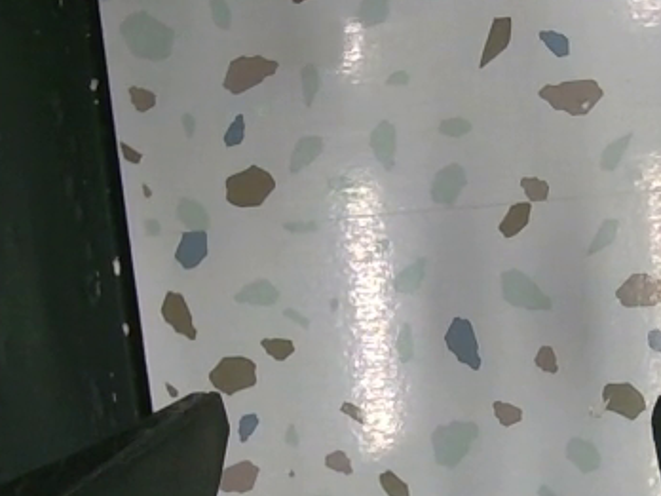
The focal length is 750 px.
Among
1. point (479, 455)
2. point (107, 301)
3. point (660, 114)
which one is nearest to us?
point (660, 114)

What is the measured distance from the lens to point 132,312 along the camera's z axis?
0.30m

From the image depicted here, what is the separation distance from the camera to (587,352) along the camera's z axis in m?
0.25

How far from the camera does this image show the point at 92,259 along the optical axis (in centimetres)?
29.9

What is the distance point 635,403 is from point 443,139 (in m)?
0.12

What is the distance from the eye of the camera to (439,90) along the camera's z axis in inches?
10.41

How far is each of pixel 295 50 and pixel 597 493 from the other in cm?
19.3

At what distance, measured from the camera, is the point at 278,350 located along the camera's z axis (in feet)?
0.93

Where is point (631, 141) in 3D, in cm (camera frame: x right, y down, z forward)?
(10.2, -3.7, 24.7)

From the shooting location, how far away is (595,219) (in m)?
0.25

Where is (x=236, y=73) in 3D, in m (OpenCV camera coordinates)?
(-0.033, -0.062, 0.284)

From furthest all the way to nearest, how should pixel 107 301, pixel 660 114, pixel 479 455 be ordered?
1. pixel 107 301
2. pixel 479 455
3. pixel 660 114

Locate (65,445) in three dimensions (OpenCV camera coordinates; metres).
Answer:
(-0.103, 0.078, 0.303)

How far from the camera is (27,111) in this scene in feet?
0.99

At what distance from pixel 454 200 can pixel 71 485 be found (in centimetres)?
18.9

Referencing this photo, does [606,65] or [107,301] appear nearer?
[606,65]

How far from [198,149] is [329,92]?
5.3 cm

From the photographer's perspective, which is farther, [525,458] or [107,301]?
[107,301]

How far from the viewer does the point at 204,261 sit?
290 mm

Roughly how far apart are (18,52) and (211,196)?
3.51 inches

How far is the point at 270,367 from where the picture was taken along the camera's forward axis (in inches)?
11.21

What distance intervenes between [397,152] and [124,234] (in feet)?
0.36
